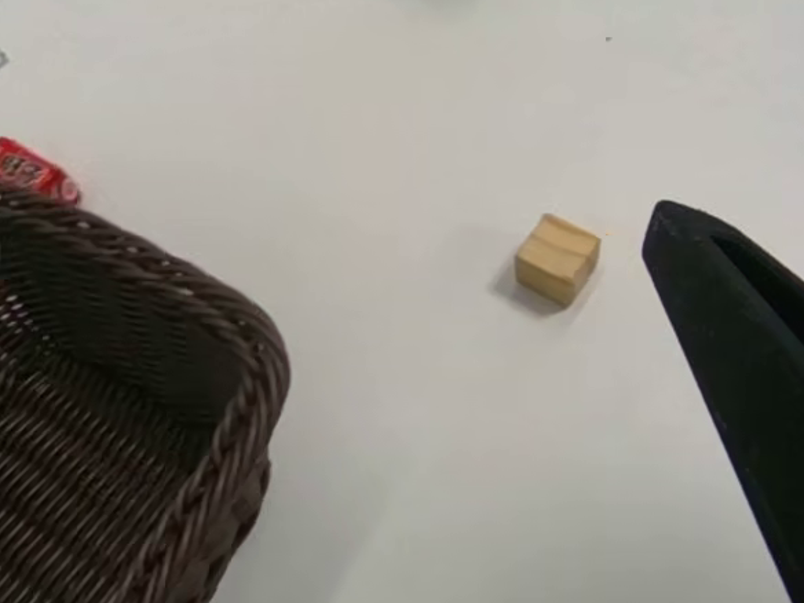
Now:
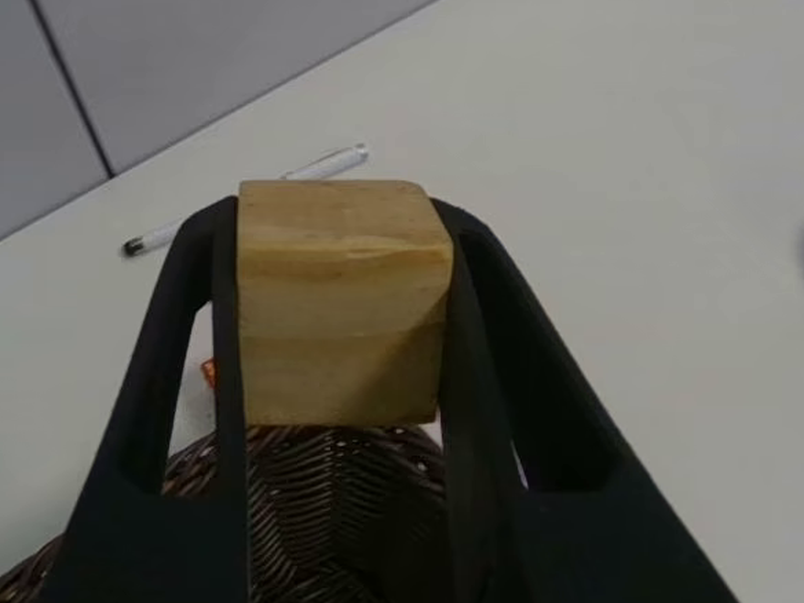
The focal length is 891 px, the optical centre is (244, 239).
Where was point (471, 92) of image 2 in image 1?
out of view
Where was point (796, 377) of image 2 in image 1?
[381, 56]
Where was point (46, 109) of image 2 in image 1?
out of view
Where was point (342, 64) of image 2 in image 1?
out of view
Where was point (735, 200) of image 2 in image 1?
out of view
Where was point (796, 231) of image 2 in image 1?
out of view
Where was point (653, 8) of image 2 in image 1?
out of view
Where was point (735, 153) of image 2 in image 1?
out of view
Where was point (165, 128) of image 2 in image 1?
out of view
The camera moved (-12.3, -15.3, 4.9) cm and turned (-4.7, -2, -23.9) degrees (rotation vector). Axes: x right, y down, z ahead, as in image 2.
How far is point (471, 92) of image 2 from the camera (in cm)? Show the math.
In image 1: out of view, so can't triangulate
Depth by eye ≈ 49.2 cm
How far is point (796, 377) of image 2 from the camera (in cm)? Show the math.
In image 1: (381, 56)
Lens distortion: small
Corrected for the turn = (381, 56) rotated by (4.7, 2, 23.9) degrees = (494, 59)
Parallax in y = 59 - 377 = -318 px
Pixels from centre = 59 - 239 = -180 px
Depth = (focal length * move down - pixels from centre * move ahead) / parallax = (891 * (-15.3) - (-180) * 4.9) / (-318) = (-13632.3 - (-882)) / (-318) = -12750.3 / (-318) = 40.1 cm
